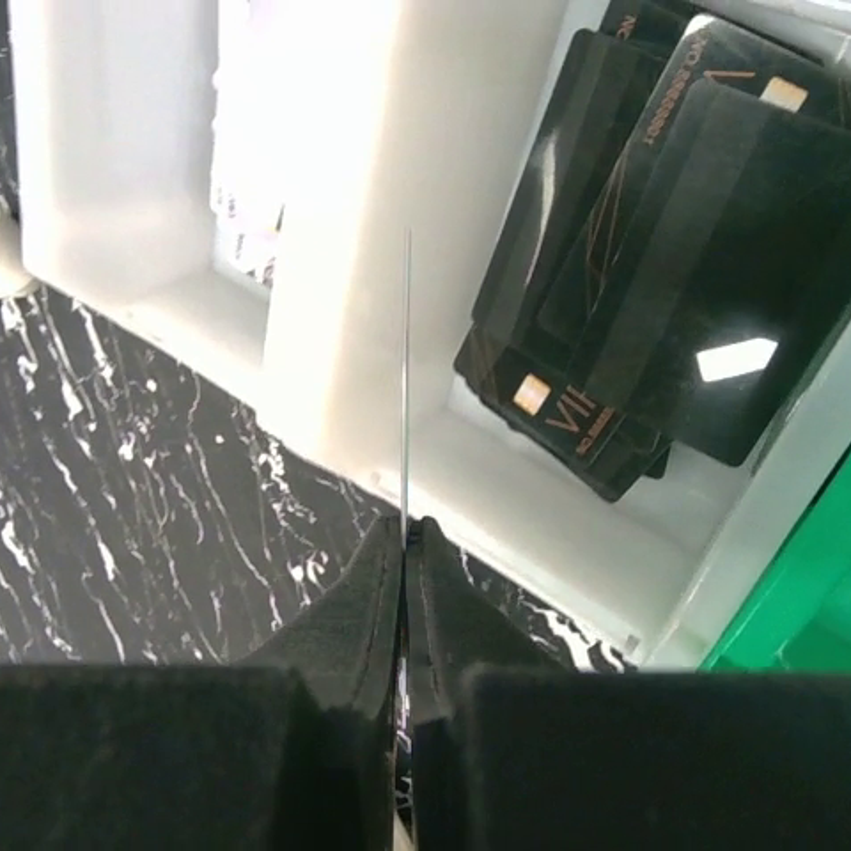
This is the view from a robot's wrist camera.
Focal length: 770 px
Q1. the card at (608, 71), width
Report lengths in meters.
A1. 0.02 m

Q2. How long does the card at (608, 71) measure from end to end in meters?
A2. 0.08 m

Q3. How far from the camera would you say the card at (608, 71) is in meters?
A3. 0.19 m

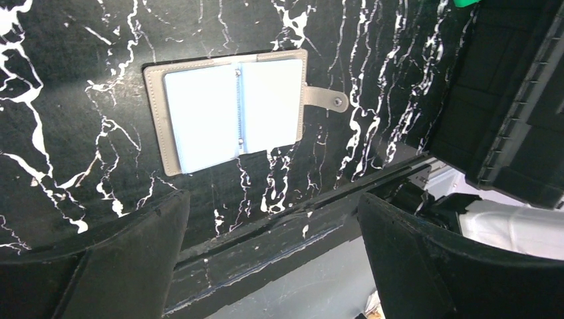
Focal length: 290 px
Q4. the card holder, width
Report lengths in meters.
A4. 0.10 m

Q5. How far from the camera would you say the card holder is in meters?
A5. 0.27 m

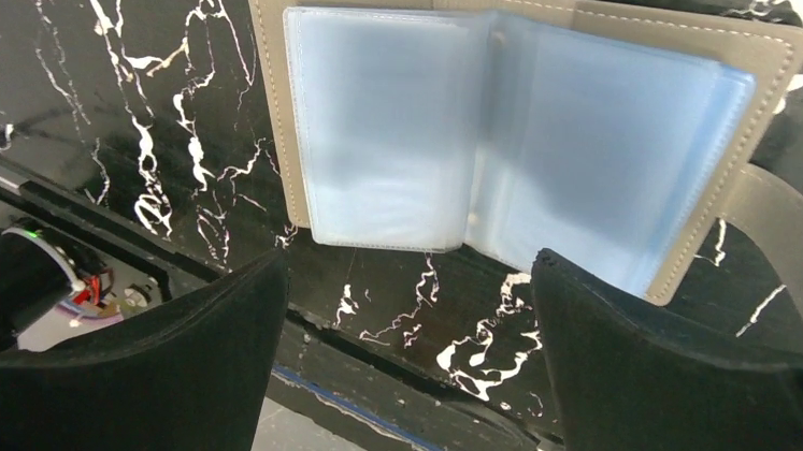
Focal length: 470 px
Q6. How far from the camera would you say the card holder at (506, 134) is in meters?
A6. 0.16 m

